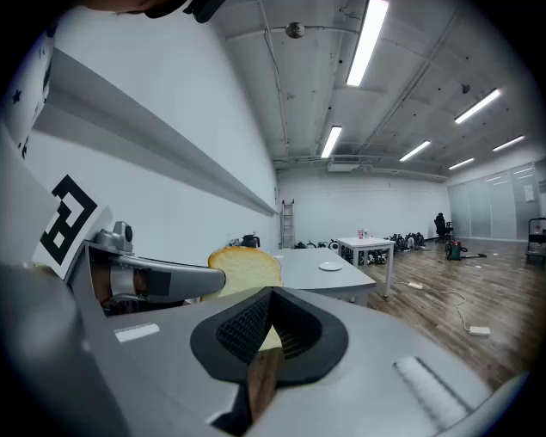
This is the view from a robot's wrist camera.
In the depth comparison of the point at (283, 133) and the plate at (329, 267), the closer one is the plate at (329, 267).
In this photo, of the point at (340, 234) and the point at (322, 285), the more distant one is the point at (340, 234).
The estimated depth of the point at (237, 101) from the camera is 1.120 m.
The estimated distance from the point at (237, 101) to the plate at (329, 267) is 1.807 m.
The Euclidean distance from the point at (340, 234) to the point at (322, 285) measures 3.789 m.
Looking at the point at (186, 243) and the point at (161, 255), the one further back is the point at (186, 243).
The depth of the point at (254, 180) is 1.685 m.
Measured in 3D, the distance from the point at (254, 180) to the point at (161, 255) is 1.409 m.
